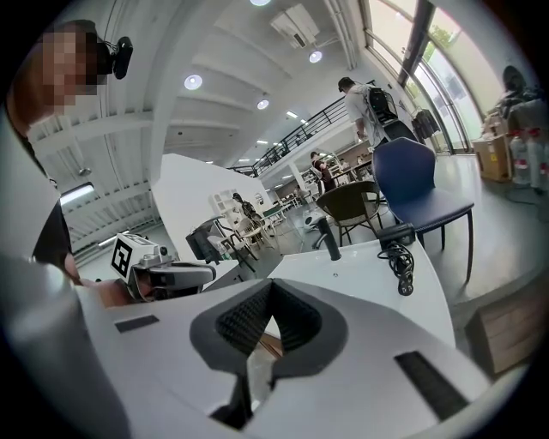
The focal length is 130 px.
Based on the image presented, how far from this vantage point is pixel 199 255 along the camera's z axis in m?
2.334

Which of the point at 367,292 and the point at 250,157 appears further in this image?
the point at 250,157

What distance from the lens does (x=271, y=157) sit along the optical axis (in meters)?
7.393

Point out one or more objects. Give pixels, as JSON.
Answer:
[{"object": "dryer", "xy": [396, 234]}]

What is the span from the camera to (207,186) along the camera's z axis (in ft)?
11.631

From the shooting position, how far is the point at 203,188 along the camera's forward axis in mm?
3427

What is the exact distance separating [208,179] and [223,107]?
4.043 meters

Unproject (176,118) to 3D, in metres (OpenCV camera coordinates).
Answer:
(-4.150, -4.096, 3.890)

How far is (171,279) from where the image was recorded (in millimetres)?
146

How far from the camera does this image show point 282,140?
663.0 cm

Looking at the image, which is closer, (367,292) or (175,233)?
(367,292)

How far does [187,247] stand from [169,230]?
0.506 metres

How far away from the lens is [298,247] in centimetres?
198.9

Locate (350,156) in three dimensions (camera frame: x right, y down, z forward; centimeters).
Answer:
(432.0, -340.8, 644.0)

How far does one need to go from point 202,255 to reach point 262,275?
1502mm

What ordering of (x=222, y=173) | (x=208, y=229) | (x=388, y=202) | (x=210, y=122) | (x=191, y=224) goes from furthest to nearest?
(x=210, y=122), (x=222, y=173), (x=191, y=224), (x=208, y=229), (x=388, y=202)

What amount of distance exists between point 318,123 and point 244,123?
3.983 m

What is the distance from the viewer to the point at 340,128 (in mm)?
4629
